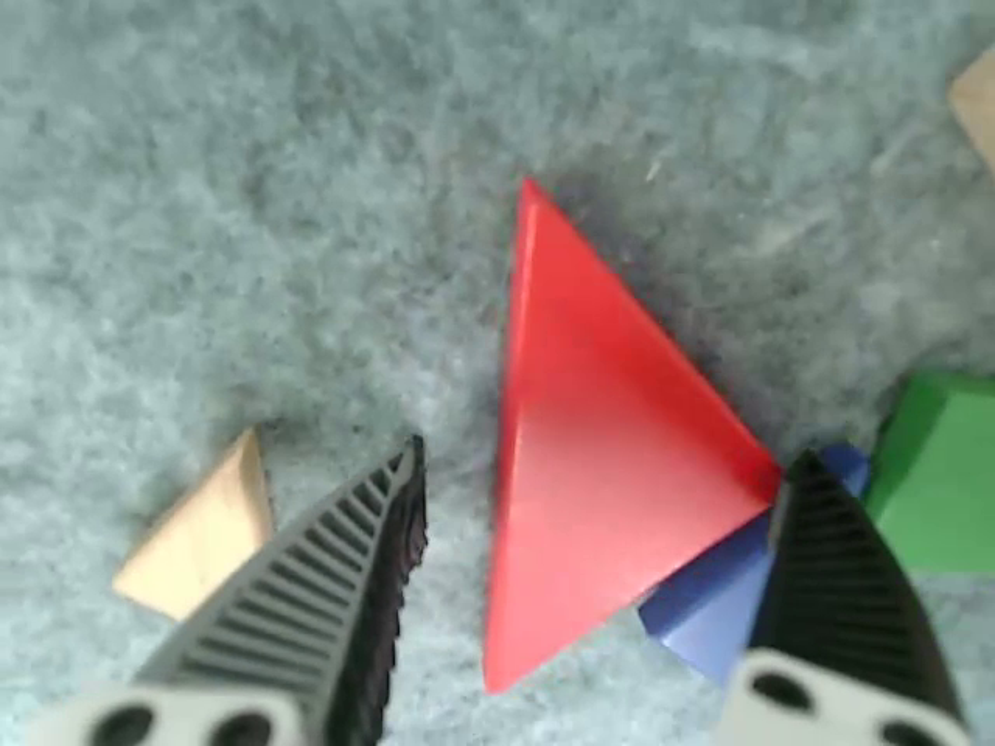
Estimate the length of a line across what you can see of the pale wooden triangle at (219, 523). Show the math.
True size ≈ 2.9 cm
Edges: (142, 604), (265, 476)
Size in the image = √((265 - 142)² + (604 - 476)²) = 178 px
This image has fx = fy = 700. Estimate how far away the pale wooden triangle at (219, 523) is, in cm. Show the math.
Depth = focal length · true size / size in the image = 700 · 2.9 / 178 = 11.4 cm
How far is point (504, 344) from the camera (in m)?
0.110
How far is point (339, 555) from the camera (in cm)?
9.6
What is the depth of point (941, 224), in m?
0.108
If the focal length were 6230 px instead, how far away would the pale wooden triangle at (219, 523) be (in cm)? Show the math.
Depth = focal length · true size / size in the image = 6230 · 2.9 / 178 = 101.5 cm
